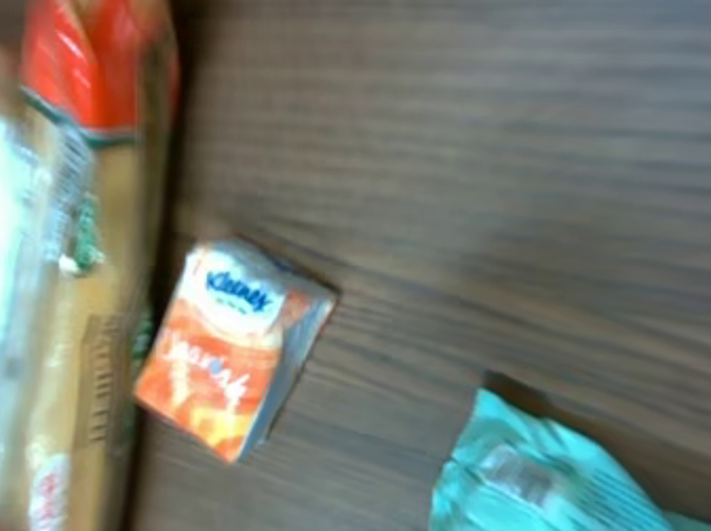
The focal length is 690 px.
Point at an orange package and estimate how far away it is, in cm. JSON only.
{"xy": [247, 312], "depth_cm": 24.3}
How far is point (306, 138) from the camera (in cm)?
25.5
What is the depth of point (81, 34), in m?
0.20
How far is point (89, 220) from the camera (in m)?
0.23
